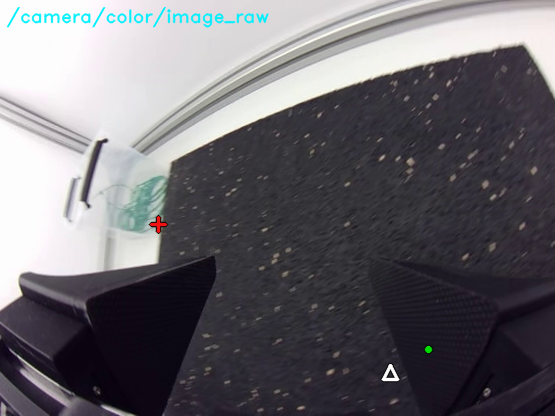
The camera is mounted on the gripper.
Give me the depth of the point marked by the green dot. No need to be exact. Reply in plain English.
60 millimetres from the camera.

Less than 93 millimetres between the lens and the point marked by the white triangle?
no

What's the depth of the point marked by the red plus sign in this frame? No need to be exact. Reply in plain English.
The depth is 474 millimetres.

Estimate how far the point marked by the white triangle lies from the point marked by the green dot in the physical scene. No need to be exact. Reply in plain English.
Approximately 157 millimetres.

